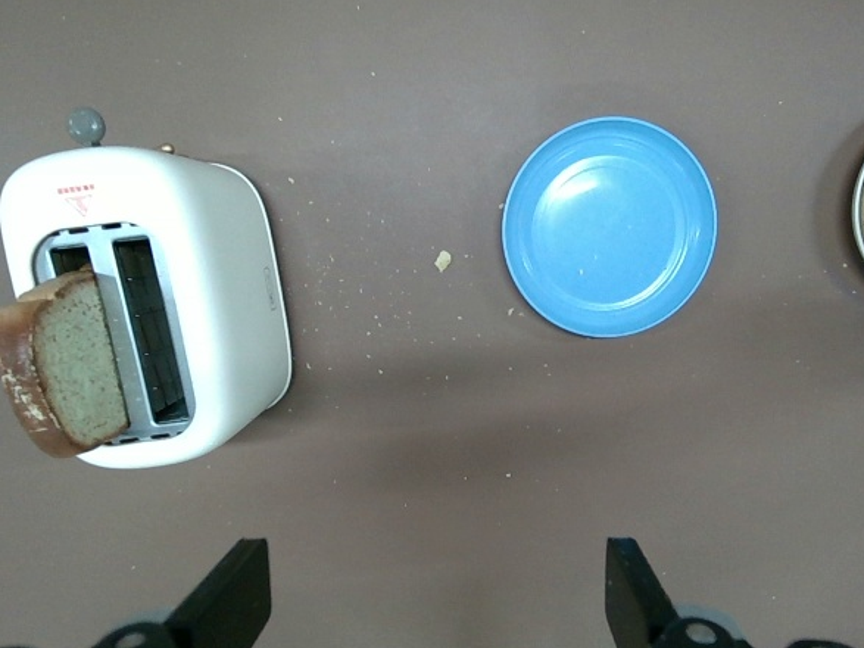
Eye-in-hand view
If only the left half of the picture were kept, would the toaster be cropped out?
Answer:
no
Would you be wrong to say the toaster is in neither the centre nor the right of the picture?
Answer:
no
